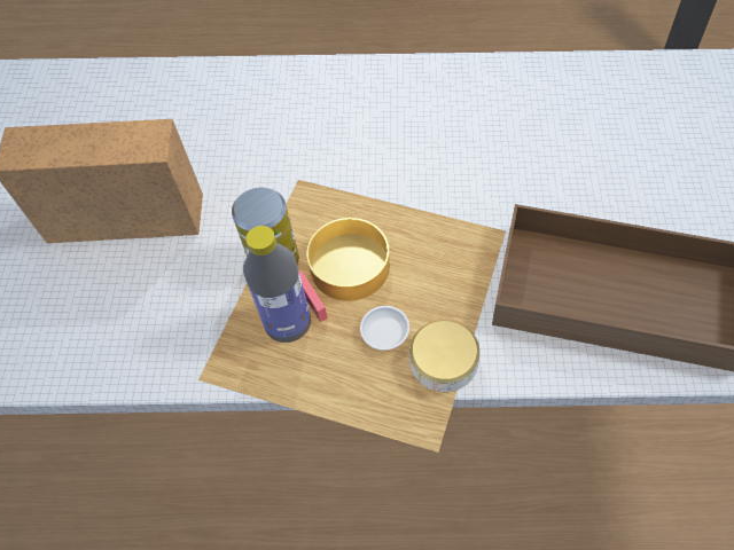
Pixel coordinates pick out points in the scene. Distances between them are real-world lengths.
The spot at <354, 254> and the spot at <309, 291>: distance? 94 mm
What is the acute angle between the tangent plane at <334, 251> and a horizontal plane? 0°
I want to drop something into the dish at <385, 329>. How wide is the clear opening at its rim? 56 mm
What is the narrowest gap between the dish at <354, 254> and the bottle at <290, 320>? 30 mm
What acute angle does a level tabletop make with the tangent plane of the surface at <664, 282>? 0°
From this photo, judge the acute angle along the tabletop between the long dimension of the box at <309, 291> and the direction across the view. 60°
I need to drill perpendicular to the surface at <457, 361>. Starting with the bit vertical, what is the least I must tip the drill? 0°
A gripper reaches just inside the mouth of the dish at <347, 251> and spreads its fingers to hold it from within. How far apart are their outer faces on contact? 103 mm
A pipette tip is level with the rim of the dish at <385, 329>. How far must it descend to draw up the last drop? 11 mm
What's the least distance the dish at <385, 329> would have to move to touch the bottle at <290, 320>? 65 mm
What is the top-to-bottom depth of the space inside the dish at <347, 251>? 34 mm
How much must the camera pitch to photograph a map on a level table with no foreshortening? 32°
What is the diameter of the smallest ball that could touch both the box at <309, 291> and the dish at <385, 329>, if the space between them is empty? 46 mm
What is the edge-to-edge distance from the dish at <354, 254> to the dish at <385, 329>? 27 mm
